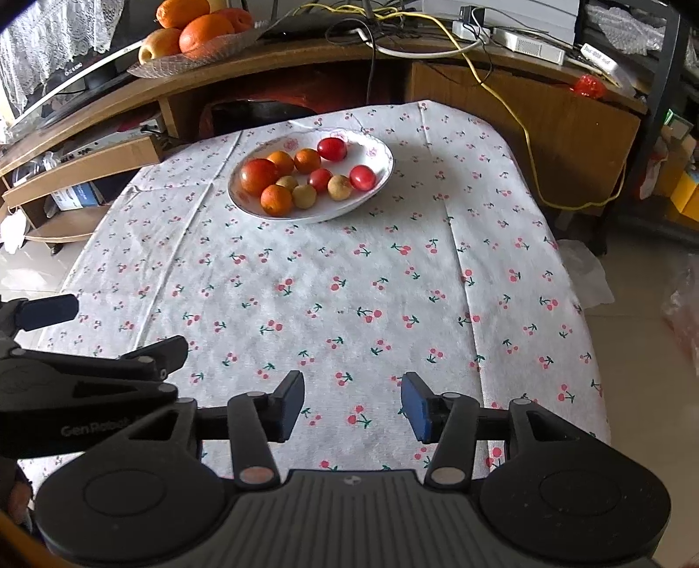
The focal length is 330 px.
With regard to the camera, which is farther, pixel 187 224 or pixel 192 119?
pixel 192 119

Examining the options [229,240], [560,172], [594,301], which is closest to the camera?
[229,240]

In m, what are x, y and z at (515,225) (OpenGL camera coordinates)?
(0.170, 0.081, -0.303)

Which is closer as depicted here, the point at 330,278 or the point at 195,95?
the point at 330,278

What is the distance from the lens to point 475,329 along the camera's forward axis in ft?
0.801

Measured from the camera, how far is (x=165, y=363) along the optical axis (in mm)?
139

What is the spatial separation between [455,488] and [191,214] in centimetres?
40.0

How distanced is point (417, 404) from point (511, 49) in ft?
2.083

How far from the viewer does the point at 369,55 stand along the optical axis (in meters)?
0.370

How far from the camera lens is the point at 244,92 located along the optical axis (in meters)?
0.473

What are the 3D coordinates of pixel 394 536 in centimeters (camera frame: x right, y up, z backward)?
(0.7, -3.7, -4.2)

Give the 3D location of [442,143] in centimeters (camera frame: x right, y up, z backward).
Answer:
(12.4, 21.7, -39.3)

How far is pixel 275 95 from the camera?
458mm

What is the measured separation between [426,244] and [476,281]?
61 mm

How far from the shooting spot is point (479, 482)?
5.4 cm

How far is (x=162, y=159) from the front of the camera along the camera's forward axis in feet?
1.488

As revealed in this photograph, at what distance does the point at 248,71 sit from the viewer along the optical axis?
0.379 m

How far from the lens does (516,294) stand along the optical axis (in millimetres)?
257

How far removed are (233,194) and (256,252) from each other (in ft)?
0.243

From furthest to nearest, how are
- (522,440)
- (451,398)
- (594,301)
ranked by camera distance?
(594,301)
(451,398)
(522,440)

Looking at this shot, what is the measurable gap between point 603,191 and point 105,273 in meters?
0.832

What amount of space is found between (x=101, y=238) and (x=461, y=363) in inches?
18.38

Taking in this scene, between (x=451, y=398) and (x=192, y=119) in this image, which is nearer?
(x=451, y=398)
